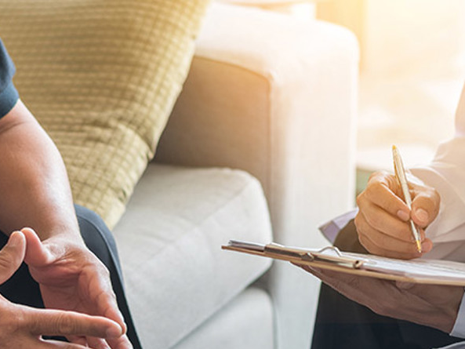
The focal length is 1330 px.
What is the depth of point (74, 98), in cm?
199.7
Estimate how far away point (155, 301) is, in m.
1.822
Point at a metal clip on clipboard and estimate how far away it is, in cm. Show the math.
Location: (300, 252)
Opposite edges: (228, 243), (361, 262)
Apparent size = √((361 - 228)² + (262 - 243)²) = 134 px
Real size ≈ 14.1 cm
Distance from the camera = focal length × real size / apparent size = 1330 × 14.1 / 134 = 139.9 cm
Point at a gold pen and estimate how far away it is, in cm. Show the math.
Location: (405, 191)
Opposite edges: (393, 145), (420, 252)
Apparent size = √((420 - 393)² + (252 - 145)²) = 110 px
Real size ≈ 12.9 cm
Distance from the camera = focal length × real size / apparent size = 1330 × 12.9 / 110 = 156.0 cm
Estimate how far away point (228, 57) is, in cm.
208.3
